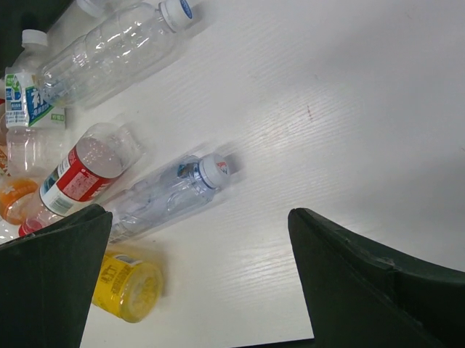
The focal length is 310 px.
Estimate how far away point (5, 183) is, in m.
0.442
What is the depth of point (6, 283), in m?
0.073
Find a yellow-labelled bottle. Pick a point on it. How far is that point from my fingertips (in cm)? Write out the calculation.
Where the fingertips would meet: pixel (198, 211), depth ≈ 14.9 cm
Yellow-labelled bottle: pixel (129, 282), depth ≈ 34.1 cm
Ahead = object depth − fingertip depth = 34.1 − 14.9 = 19.2 cm
Right of the fingertips ≈ -7.8 cm
Down from the fingertips ≈ 10.2 cm
Straight-line distance = √(ahead² + right² + down²) = √(19.2² + (-7.8)² + 10.2²) = 23.1 cm
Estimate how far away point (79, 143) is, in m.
0.363
